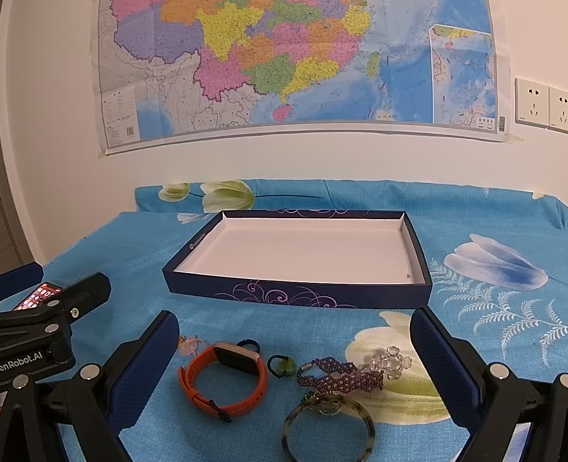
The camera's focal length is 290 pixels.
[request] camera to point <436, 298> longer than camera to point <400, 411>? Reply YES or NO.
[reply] YES
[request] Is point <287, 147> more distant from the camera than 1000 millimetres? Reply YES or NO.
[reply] NO
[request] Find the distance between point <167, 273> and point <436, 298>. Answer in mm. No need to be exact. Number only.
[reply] 307
